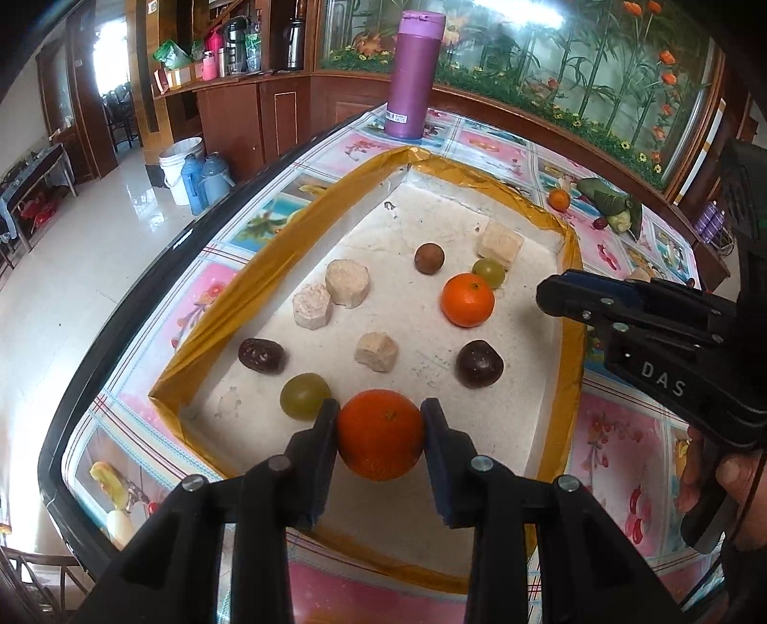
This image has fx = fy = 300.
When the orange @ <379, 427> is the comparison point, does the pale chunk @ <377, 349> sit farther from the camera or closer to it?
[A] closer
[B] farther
[B]
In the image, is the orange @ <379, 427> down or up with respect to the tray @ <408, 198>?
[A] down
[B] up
[A]
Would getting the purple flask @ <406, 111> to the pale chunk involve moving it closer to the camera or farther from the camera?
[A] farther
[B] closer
[B]
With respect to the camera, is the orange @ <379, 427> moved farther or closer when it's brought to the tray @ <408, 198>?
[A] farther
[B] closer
[A]
